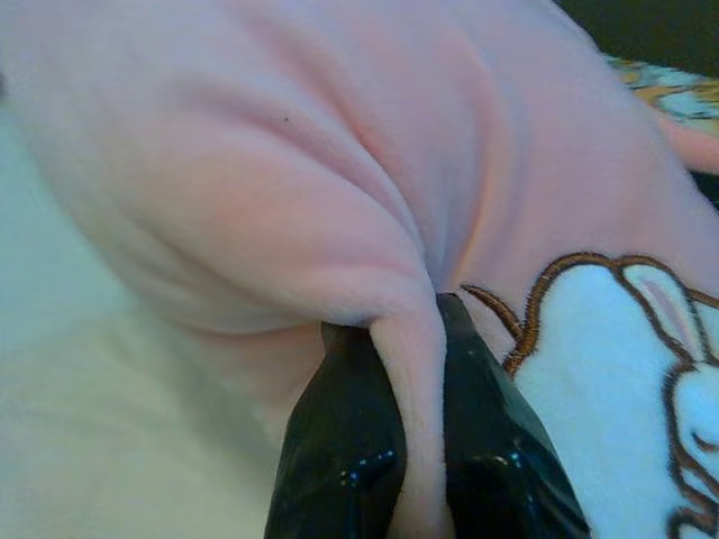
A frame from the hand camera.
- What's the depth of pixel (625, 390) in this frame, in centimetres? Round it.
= 10
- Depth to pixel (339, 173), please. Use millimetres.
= 81
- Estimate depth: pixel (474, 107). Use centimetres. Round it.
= 11
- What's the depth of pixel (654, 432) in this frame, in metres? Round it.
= 0.10
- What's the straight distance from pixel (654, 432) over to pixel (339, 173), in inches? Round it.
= 3
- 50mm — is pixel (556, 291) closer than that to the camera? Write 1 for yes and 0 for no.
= 0
